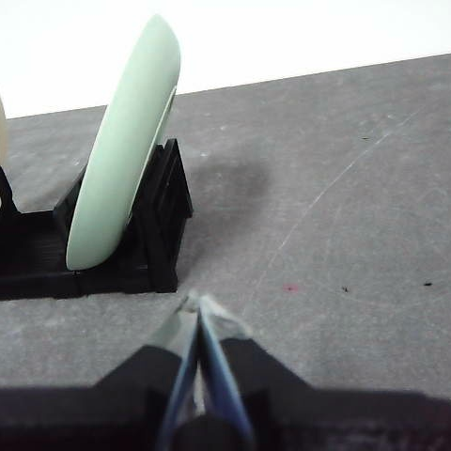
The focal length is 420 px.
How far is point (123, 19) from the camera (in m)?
0.714
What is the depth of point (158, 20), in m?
0.274
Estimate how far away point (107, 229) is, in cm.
26.4
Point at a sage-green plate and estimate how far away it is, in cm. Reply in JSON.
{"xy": [137, 112], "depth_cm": 24.0}
